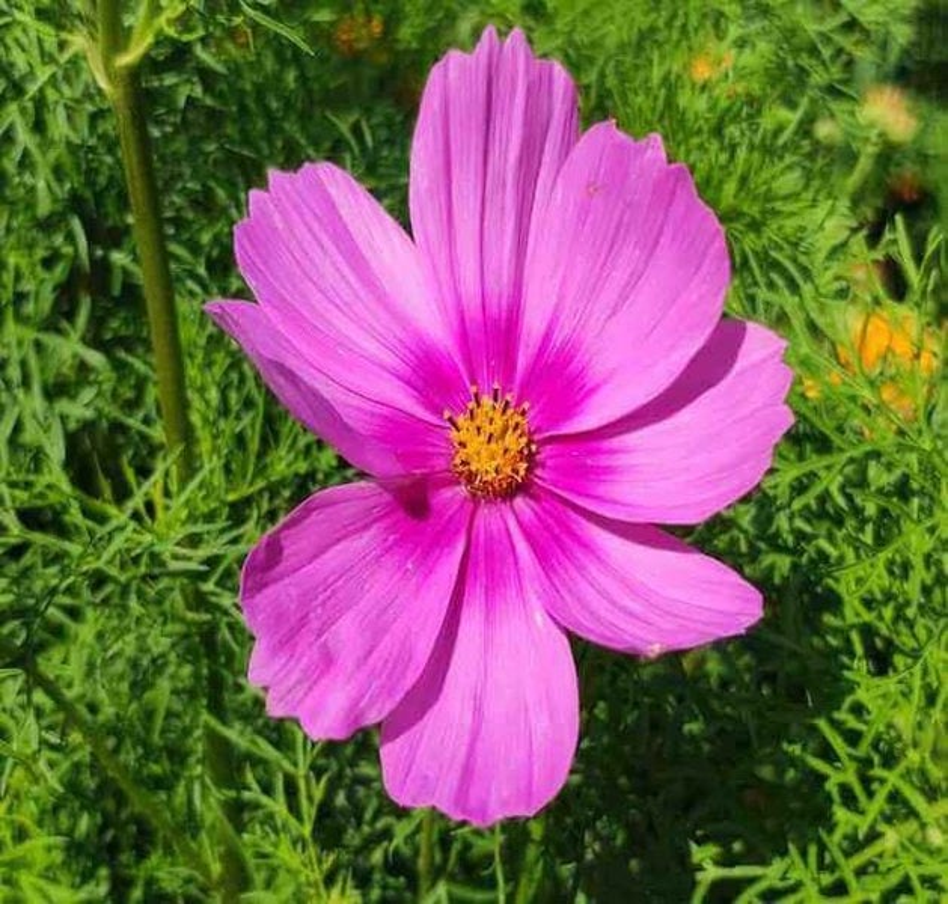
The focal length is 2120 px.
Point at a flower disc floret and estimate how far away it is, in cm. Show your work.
Position in the image: (492, 445)
Edge pixels: (493, 387), (495, 497)
Size in the image = √((495 - 493)² + (497 - 387)²) = 110 px
True size ≈ 1.1 cm
Depth = focal length × true size / size in the image = 2120 × 1.1 / 110 = 21.2 cm
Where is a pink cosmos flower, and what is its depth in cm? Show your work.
Position in the image: (498, 433)
Edge pixels: (449, 812), (522, 35)
Size in the image = √((522 - 449)² + (812 - 35)²) = 780 px
True size ≈ 7.7 cm
Depth = focal length × true size / size in the image = 2120 × 7.7 / 780 = 20.9 cm
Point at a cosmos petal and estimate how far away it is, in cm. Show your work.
Position in the image: (486, 187)
Edge pixels: (467, 380), (492, 27)
Size in the image = √((492 - 467)² + (380 - 27)²) = 354 px
True size ≈ 3.6 cm
Depth = focal length × true size / size in the image = 2120 × 3.6 / 354 = 21.6 cm
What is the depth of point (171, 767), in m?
0.282
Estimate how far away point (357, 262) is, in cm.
21.8
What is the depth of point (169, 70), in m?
0.306
